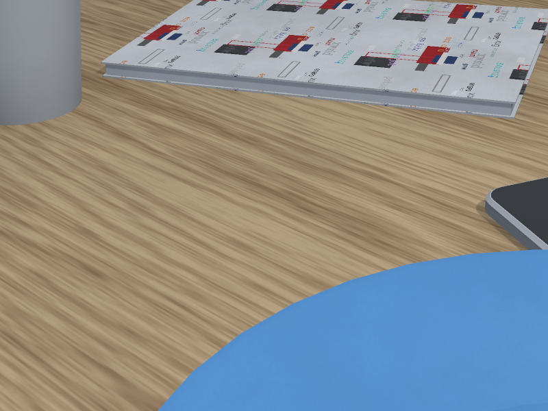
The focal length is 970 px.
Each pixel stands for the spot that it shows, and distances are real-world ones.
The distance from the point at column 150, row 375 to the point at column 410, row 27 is 341mm.
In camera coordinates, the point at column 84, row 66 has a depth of 575mm.
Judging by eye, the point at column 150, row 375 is 312mm from the camera.
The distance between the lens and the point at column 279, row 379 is 279mm.
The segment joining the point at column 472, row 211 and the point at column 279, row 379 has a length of 152mm.
